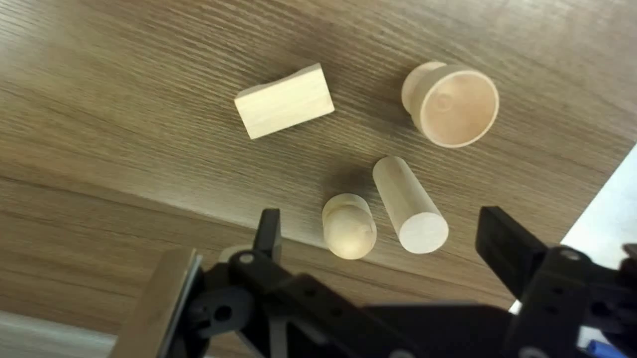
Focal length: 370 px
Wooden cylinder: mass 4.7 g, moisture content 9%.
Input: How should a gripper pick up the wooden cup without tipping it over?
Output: Close the jaws gently around opposite sides of its outer wall and lift it straight up.
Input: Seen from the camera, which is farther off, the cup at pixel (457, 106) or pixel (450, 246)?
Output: pixel (450, 246)
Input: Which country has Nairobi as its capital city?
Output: Kenya
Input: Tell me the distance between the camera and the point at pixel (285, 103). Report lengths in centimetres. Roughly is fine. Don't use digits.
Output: twenty-five centimetres
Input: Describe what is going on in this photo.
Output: Several small, pale wooden pieces stand or lie on a brown wood-grain surface, including a cup shape, a cylinder, a rectangular block and a piece with a rounded top. The black jaws of a gripper reach in from the bottom of the view. A white area is visible at the right edge.
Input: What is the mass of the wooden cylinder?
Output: The wooden cylinder has a mass of 4.7 g.
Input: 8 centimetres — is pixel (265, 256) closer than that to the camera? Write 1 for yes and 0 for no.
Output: 0
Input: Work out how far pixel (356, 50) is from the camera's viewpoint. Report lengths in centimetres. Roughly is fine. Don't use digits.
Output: twenty-six centimetres
